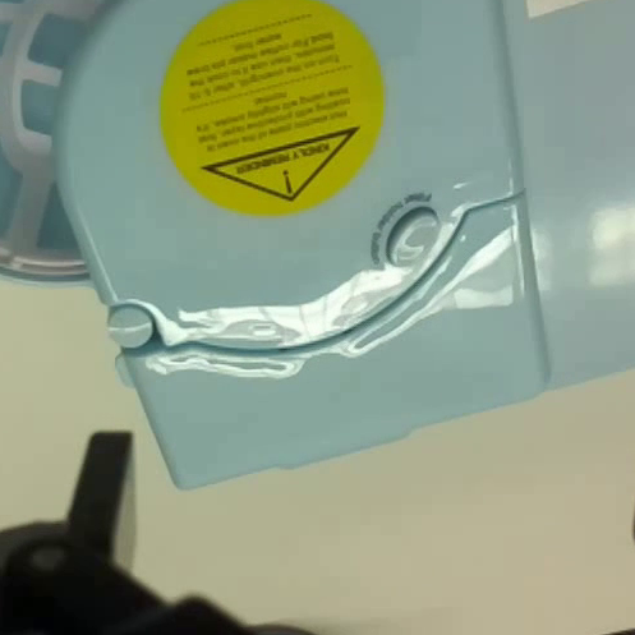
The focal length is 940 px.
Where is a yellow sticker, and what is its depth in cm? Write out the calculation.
Pixel: (274, 83)
Endpoints: (161, 104), (382, 104)
Span in pixels = 382 − 161 = 221 px
Actual span ≈ 6.4 cm
Distance = focal length × actual span ÷ span in pixels = 940 × 6.4 ÷ 221 = 27.2 cm
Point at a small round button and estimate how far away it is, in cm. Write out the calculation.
Pixel: (415, 230)
Endpoints: (390, 262), (434, 212)
Span in pixels = √((434 − 390)² + (262 − 212)²) = 67 px
Actual span ≈ 2.0 cm
Distance = focal length × actual span ÷ span in pixels = 940 × 2.0 ÷ 67 = 28.1 cm
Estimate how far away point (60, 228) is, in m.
0.321
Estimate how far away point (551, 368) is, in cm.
32.5
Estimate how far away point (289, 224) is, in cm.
29.0
